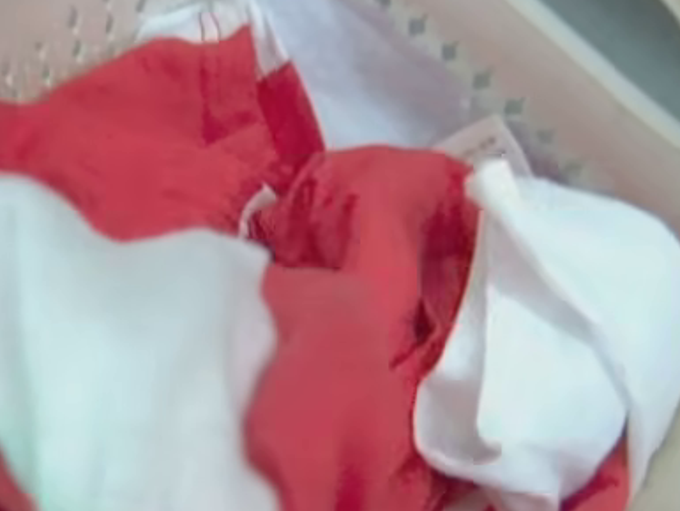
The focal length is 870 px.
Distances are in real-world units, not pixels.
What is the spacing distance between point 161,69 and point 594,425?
0.154 m

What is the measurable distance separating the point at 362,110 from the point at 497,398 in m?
0.130

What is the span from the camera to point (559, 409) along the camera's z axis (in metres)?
0.201

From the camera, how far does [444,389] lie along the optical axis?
0.199 m

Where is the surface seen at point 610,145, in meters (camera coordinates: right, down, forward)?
(0.072, -0.029, 0.254)

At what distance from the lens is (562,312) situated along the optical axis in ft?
0.667

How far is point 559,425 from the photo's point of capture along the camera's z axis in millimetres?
201

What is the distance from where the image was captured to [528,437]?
198mm

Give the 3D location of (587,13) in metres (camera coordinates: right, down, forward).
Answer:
(0.108, -0.107, 0.419)

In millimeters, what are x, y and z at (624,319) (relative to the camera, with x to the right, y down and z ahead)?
(62, 15, 207)

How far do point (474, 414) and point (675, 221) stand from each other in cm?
9.3

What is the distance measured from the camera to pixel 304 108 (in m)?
0.266

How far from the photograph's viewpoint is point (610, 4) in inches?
16.74

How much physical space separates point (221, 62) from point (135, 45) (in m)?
0.034

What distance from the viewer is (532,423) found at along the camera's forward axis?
198 mm

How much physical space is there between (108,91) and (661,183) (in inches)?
6.06

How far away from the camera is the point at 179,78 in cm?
25.9

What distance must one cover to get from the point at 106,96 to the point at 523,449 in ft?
0.486
